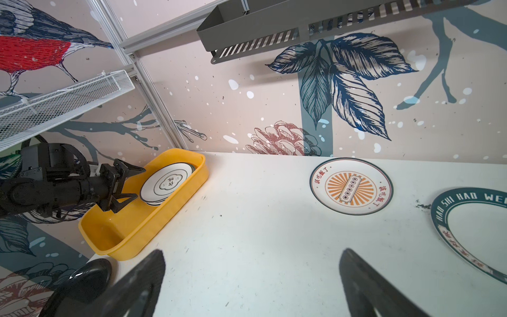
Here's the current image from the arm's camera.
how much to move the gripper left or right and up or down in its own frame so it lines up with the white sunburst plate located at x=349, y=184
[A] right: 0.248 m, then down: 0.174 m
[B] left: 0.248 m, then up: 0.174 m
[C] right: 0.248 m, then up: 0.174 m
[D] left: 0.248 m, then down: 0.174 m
[A] right: 0.248 m, then down: 0.174 m
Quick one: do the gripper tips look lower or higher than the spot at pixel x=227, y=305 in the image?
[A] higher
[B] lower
[A] higher
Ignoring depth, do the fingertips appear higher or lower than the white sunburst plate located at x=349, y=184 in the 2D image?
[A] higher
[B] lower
[B] lower
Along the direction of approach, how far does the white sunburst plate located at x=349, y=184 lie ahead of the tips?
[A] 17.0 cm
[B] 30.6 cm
[B] 30.6 cm
